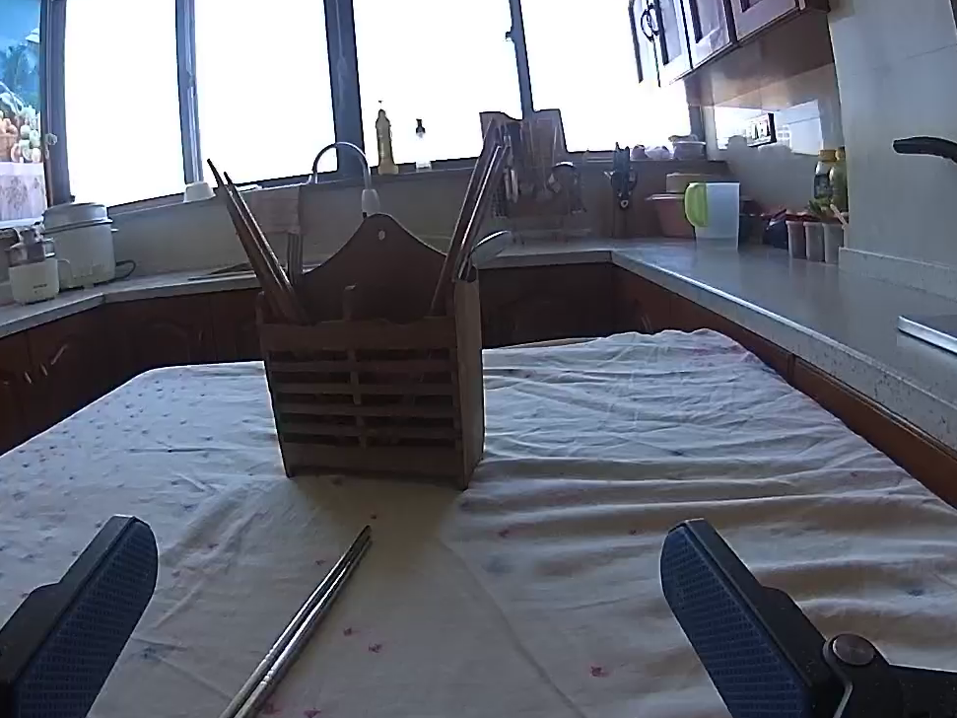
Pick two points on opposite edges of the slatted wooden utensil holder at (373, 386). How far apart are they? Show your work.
Physical size ≈ 18.9 cm
Edges: (364, 220), (376, 475)
Size in pixels = √((376 − 364)² + (475 − 220)²) = 255 px
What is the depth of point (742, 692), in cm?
7.0
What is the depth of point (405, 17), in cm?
205.9
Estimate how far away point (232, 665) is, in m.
0.237
